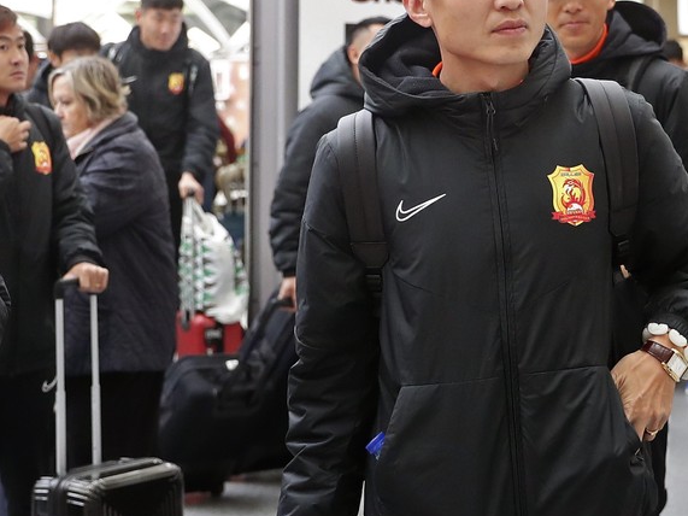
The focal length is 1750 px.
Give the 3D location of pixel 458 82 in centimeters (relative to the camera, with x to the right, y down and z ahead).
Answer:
(17, -26, 261)

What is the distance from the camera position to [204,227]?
911 centimetres

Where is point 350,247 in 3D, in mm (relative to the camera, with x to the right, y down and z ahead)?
(9, -15, 2567)

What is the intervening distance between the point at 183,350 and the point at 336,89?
351 cm

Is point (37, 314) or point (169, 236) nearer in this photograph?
point (37, 314)

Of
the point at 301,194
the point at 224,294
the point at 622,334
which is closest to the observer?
the point at 622,334

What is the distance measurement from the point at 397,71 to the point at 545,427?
0.61m

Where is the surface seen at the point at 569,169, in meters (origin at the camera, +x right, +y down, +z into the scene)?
(0.32, -0.13, 2.51)

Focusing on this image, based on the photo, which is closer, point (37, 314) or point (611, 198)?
point (611, 198)

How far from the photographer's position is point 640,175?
260 centimetres

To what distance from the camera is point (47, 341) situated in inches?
199

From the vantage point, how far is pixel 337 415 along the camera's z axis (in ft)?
8.55

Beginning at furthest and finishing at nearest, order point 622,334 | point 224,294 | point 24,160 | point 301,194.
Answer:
point 224,294 → point 301,194 → point 24,160 → point 622,334

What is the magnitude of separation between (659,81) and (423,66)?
107 cm

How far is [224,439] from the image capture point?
7.18 meters

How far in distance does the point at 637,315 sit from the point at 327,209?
0.86 meters

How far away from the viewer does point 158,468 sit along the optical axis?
15.7 feet

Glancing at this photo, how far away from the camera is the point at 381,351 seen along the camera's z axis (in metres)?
2.60

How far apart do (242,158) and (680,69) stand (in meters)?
8.39

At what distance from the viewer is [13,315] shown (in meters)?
4.91

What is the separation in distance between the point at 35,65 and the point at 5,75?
27.0 ft

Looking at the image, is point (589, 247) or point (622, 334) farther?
point (622, 334)

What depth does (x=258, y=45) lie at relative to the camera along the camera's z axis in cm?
766
